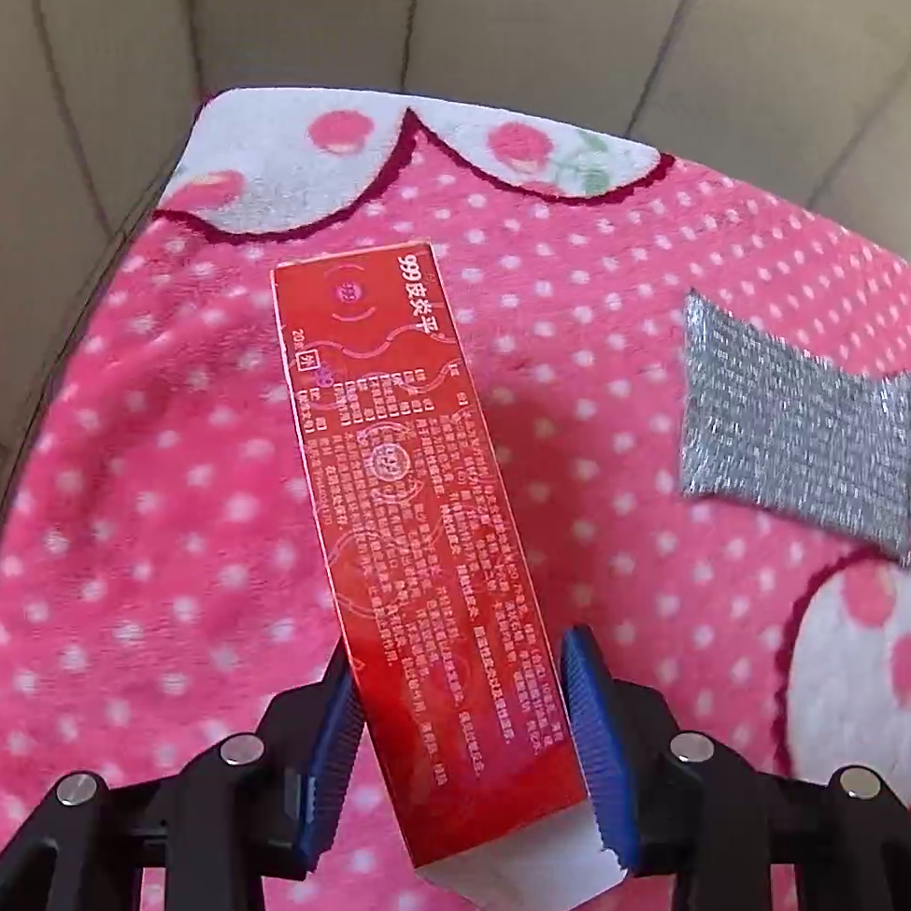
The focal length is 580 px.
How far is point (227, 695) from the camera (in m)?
0.137
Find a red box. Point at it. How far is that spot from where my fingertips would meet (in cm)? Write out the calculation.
Where the fingertips would meet: at (469, 649), depth ≈ 13.1 cm
Red box: at (434, 598), depth ≈ 11.2 cm
Forward = object depth − fingertip depth = 11.2 − 13.1 = -1.9 cm
Right of the fingertips ≈ -0.7 cm
Down from the fingertips ≈ -1.5 cm
Distance = √(forward² + right² + down²) = √((-1.9)² + (-0.7)² + (-1.5)²) = 2.5 cm
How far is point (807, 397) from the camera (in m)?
0.202
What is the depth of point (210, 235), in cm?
18.6
